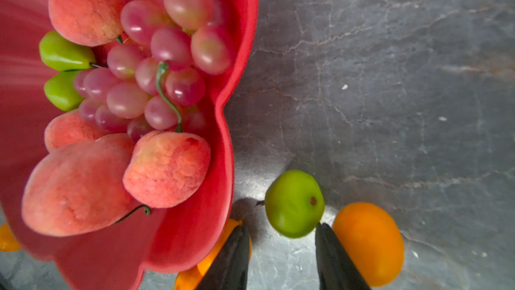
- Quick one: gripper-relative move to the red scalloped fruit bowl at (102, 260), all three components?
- To get to the red scalloped fruit bowl: 11.0 cm left, 4.3 cm down and 1.4 cm forward.
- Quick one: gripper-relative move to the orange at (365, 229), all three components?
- To get to the orange at (365, 229): 3.9 cm right, 0.7 cm up and 0.3 cm back.
